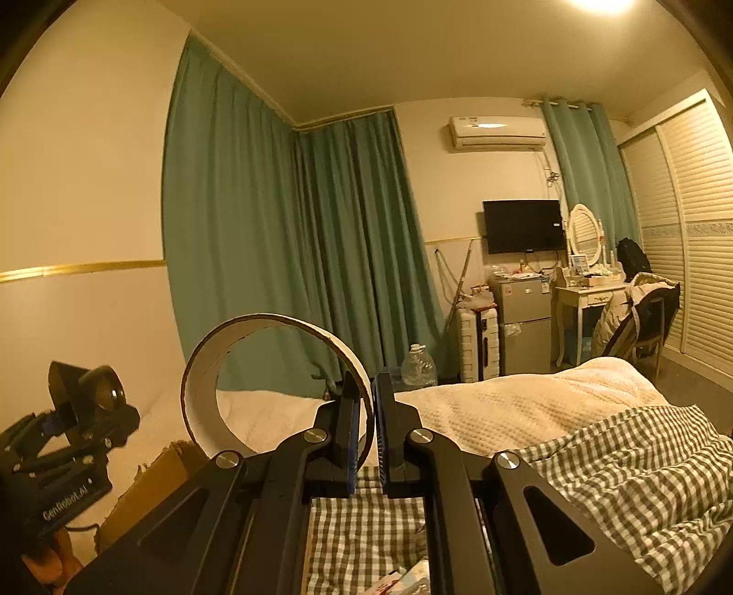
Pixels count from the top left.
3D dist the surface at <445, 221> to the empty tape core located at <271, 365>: 167 centimetres
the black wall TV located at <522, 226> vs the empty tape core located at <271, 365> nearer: the empty tape core
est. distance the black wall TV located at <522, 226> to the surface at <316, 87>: 195 centimetres
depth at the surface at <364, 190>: 222 centimetres
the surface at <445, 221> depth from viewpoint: 213 centimetres
